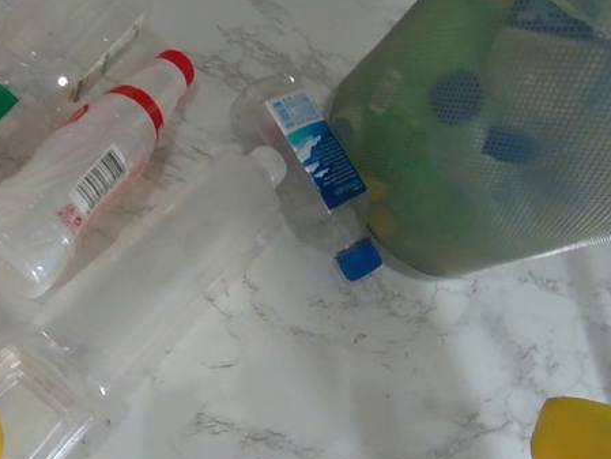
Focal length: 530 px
please estimate depth for the red-capped bottle at (79, 184)
(in centimetres)
Answer:
Approximately 28.0 cm.
Which has more distance from the camera: the green-capped bottle at (45, 48) or the blue-capped bottle at (315, 177)?
Answer:
The blue-capped bottle.
Is the spot at pixel (504, 146) nearer to the point the photo was taken from than the spot at pixel (260, 93)? (yes/no)
Answer:
Yes.
From this vantage point, how far off is the spot at pixel (361, 270)? (in centimetres)
Answer:
Approximately 40.2 cm.
Need to know how much deeper the spot at pixel (525, 19) is than the spot at pixel (604, 417). (in centimetres)
Answer:
Approximately 21.1 cm.
From the camera, how far is the spot at pixel (346, 53)? (in centimetres)
Answer:
Approximately 52.3 cm.
